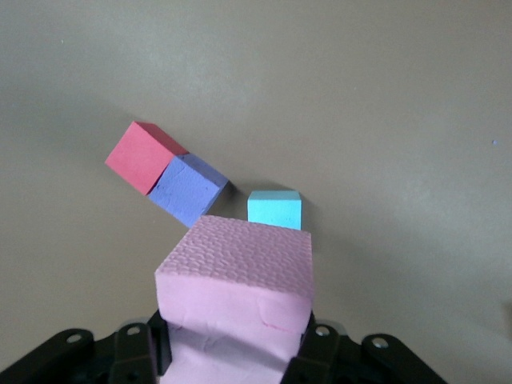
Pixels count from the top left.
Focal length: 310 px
If this shot were displayed mirrored, like a selfie preview, is the light-blue block at (278, 208) on the left or right of the pink block at (141, 156)?
Options: right | left
left

The gripper is over the light-blue block at (278, 208) and must go to the purple-blue block at (189, 186). Which way across the image should it move, right or left?
Options: left | right
left

